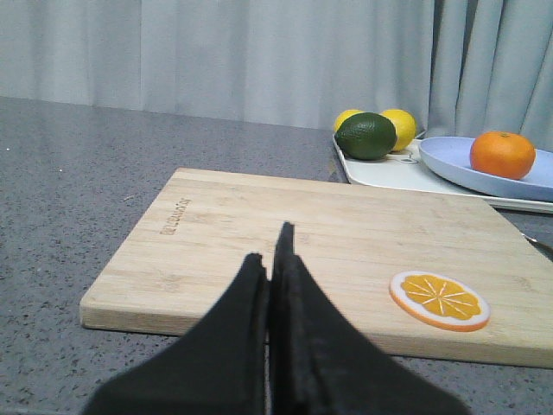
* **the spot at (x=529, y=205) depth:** 47.0 cm
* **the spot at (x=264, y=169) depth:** 52.5 cm
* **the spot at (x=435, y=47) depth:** 74.2 cm
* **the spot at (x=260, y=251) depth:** 30.0 cm
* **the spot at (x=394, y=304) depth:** 25.7 cm
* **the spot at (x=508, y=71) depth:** 76.0 cm
